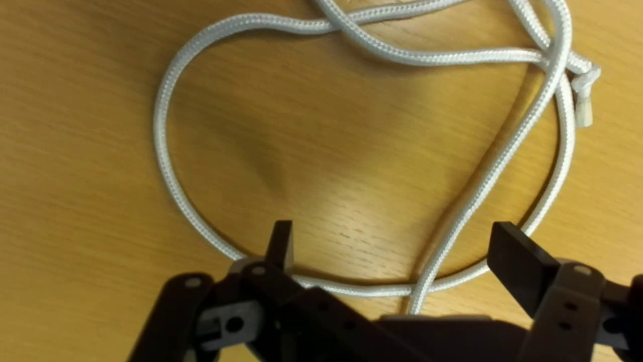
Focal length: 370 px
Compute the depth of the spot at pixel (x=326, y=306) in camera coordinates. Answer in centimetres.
Approx. 9.1 centimetres

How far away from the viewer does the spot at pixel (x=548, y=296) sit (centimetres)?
Approx. 9.5 centimetres

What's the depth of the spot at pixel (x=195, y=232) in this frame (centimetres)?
Approx. 19.8 centimetres

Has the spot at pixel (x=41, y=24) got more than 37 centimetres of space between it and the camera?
No

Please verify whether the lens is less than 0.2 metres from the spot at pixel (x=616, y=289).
Yes

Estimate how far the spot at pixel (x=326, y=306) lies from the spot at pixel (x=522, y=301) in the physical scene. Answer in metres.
Approx. 0.085 metres

